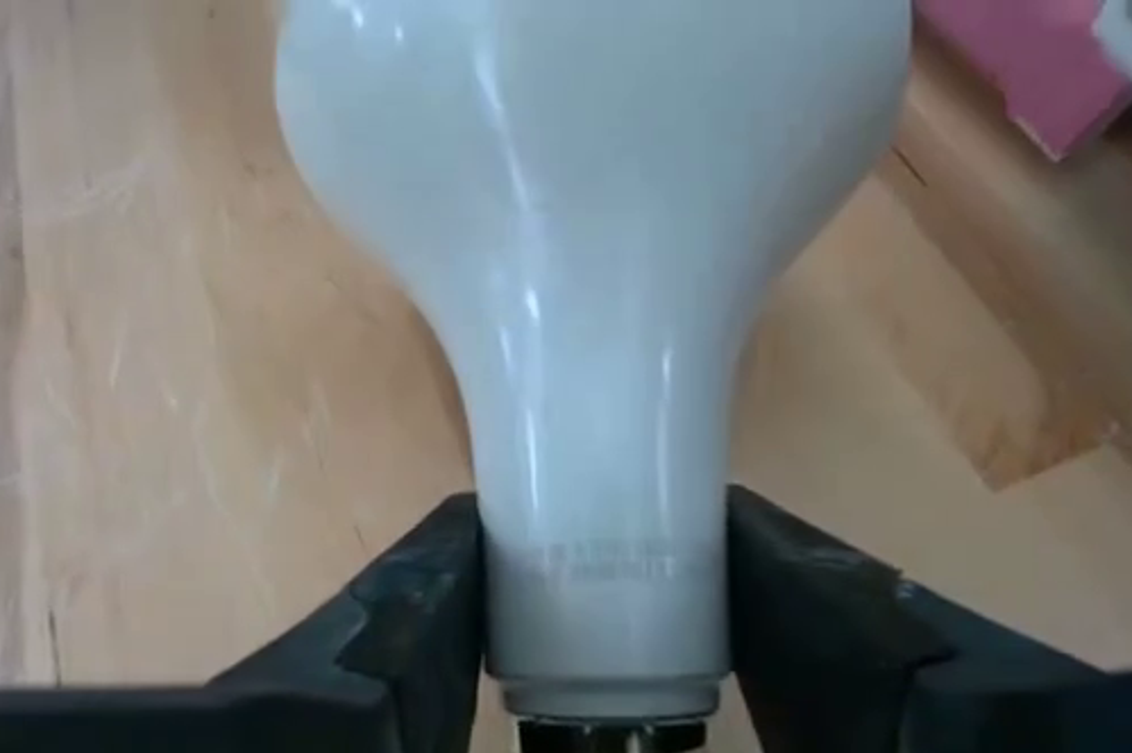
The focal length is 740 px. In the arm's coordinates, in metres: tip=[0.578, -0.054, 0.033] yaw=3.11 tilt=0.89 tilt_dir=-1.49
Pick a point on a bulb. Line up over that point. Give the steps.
Bulb: pixel (586, 227)
Spot straight below the gripper: (597, 535)
Offset right in the picture ≈ 0.002 m
Offset up in the picture ≈ 0.022 m
Picture right, in the arm's axes = (cos(yaw), sin(yaw)) = (cos(3.11), sin(3.11)) = (-1.000, 0.032)
Picture up, in the arm's axes = (-sin(yaw), cos(yaw)) = (-0.032, -1.000)
Move = offset right × picture right + offset up × picture up = 0.002 × (-1.000, 0.032) + 0.022 × (-0.032, -1.000) = (-0.003, -0.022) m
Target = tip + move = (0.578, -0.054) + (-0.003, -0.022) = (0.575, -0.076) m
Length of the move = √((-0.003)² + (-0.022)²) = 0.022 m
Lined up already (within 0.02 m)? 0.022 ≥ 0.02, so no
